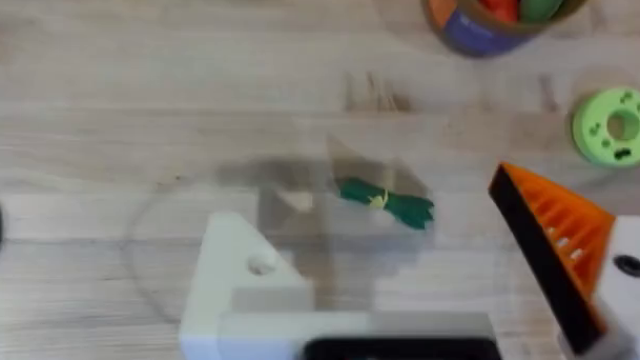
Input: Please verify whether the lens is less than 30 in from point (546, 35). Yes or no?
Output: yes
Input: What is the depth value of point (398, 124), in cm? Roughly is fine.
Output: about 44 cm
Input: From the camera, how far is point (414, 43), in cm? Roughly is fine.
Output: about 46 cm
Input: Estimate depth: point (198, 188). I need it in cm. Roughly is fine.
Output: about 41 cm
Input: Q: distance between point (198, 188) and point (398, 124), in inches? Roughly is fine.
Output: about 9 in
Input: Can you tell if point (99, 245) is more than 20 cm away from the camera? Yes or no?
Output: yes
